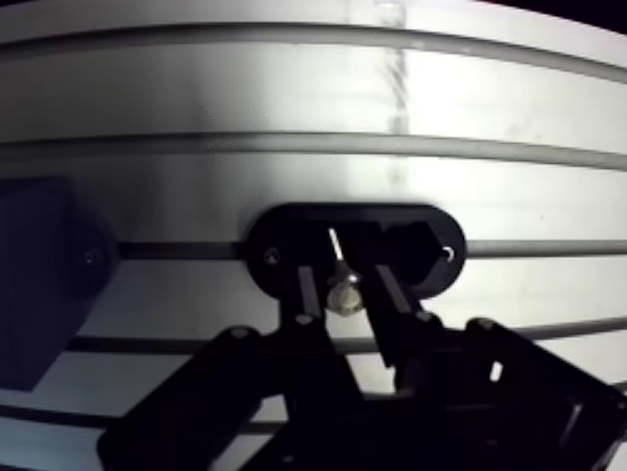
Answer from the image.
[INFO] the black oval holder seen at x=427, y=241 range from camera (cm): 21.2
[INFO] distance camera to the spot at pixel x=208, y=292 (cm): 22.4
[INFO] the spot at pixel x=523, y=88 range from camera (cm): 21.9
